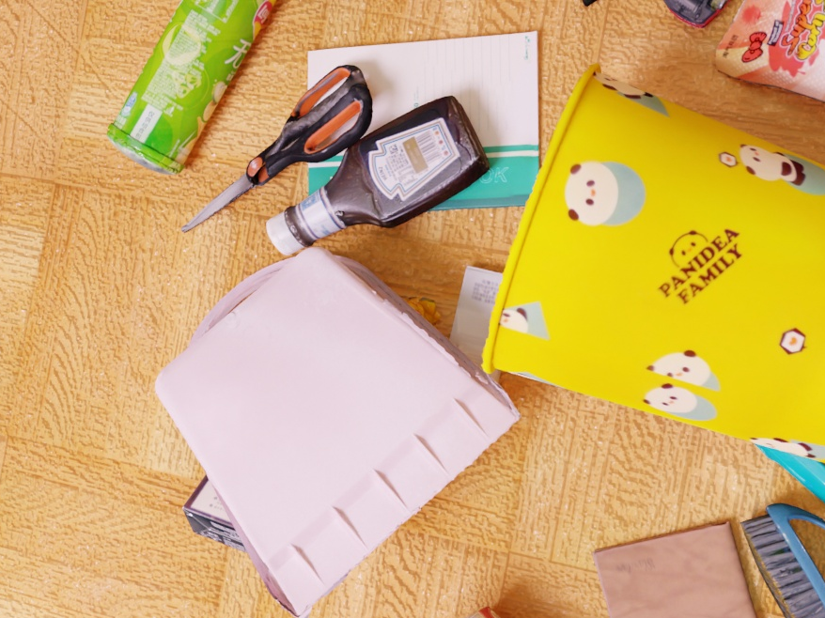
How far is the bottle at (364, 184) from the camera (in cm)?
73.2
